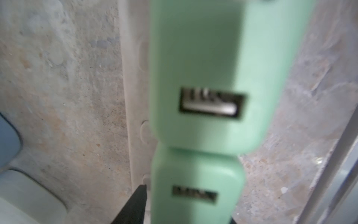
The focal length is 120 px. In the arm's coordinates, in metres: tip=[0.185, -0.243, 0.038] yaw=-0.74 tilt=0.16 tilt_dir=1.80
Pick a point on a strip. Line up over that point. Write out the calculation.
Strip: at (135, 97)
Going straight down, the gripper lands at: (176, 159)
Gap right in the picture ≈ -0.022 m
Gap up in the picture ≈ 0.067 m
Picture right, in the arm's axes = (cos(yaw), sin(yaw)) = (cos(-0.74), sin(-0.74)) = (0.738, -0.674)
Picture up, in the arm's axes = (-sin(yaw), cos(yaw)) = (0.674, 0.738)
Move = gap right * picture right + gap up * picture up = -0.022 * (0.738, -0.674) + 0.067 * (0.674, 0.738) = (0.029, 0.064) m
Target = tip + move = (0.185, -0.243) + (0.029, 0.064) = (0.214, -0.179) m
Length of the move = sqrt(0.029^2 + 0.064^2) = 0.070 m
Lined up before the move (within 0.02 m)? 0.070 >= 0.02, so no
